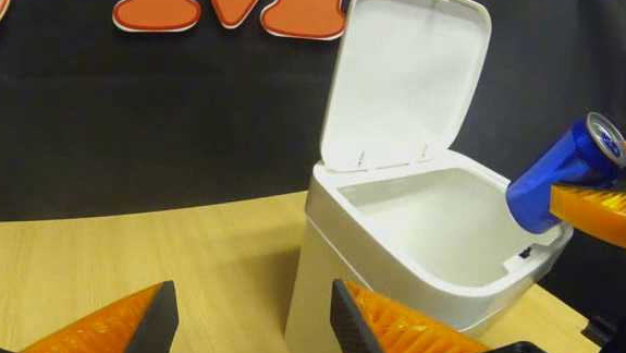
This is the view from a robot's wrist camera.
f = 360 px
> Could you estimate how far point 232,224 is from the camera? Reply in plain English.
64.0 centimetres, roughly.
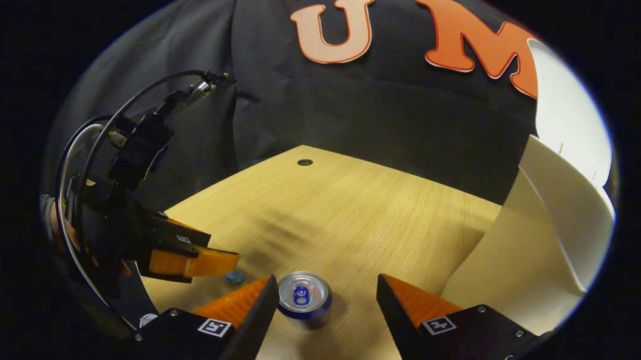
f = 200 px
> Could you estimate how far point 355,193 is from the camera? Reply in plain English.
50.6 centimetres, roughly.
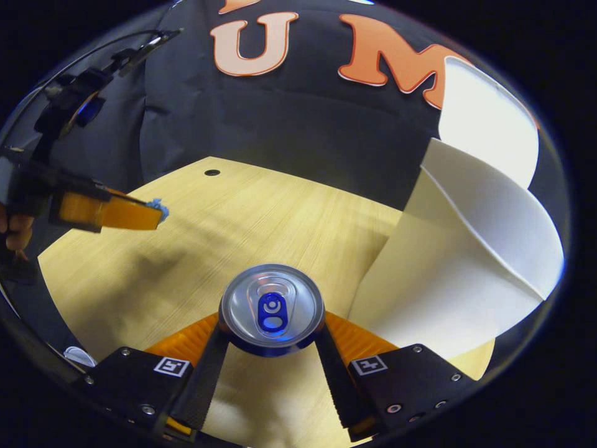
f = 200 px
> Could you estimate how far point 196,278 is from the camera? Reply in plain English.
22.0 centimetres, roughly.
